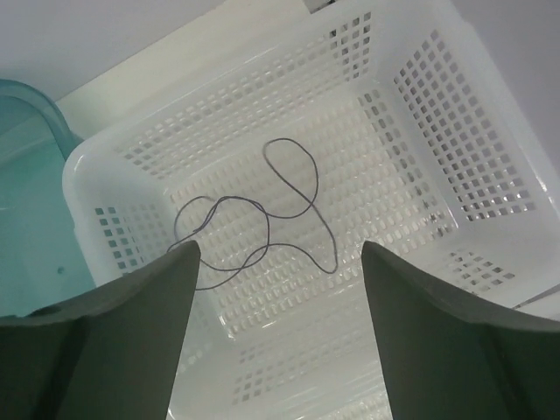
Depth-wise, of point x=492, y=256 and the white basket at x=438, y=130, the nearer is point x=492, y=256.
Looking through the camera, point x=525, y=402 is about 6 cm away.
Between point x=223, y=147 and point x=45, y=319, the one that lies farther from the camera is point x=223, y=147.
The distance from the white basket at x=438, y=130 to point x=525, y=402 is 32 cm.
Measured point to point, point x=492, y=256 and point x=45, y=319 are 32 cm apart.
In the real scene, point x=417, y=41 and point x=223, y=147 are separated by 22 cm, point to point.
Measured from the camera, the farther of point x=390, y=73 and point x=119, y=79 is point x=119, y=79.
